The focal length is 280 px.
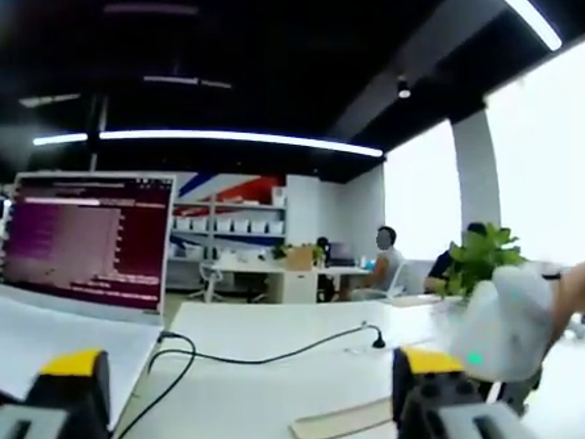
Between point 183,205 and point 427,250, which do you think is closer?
point 427,250

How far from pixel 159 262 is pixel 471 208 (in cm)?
319.4

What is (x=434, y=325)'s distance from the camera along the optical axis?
2.657ft

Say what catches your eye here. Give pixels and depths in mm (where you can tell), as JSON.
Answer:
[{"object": "beige tray", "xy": [343, 419], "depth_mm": 314}, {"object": "black cable", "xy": [221, 359]}, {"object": "open laptop", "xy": [80, 255], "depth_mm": 334}]

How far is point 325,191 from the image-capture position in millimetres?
5772

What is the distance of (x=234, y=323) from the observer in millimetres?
812

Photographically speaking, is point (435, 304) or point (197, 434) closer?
point (197, 434)

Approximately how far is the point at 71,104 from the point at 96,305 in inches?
146.70

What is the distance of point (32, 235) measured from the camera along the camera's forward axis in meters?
0.310

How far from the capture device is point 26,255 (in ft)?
0.975

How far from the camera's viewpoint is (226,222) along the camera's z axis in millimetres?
5141

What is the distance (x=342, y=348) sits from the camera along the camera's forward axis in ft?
2.056

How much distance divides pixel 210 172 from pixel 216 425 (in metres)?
5.398

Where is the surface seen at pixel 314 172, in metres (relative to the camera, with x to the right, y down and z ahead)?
(0.488, -0.994, 5.813)

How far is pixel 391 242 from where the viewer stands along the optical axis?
2875mm

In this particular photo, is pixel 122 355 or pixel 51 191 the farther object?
pixel 51 191

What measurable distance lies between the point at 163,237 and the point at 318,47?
2.506 metres

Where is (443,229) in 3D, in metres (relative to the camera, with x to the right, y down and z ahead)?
(1.948, 0.104, 3.136)
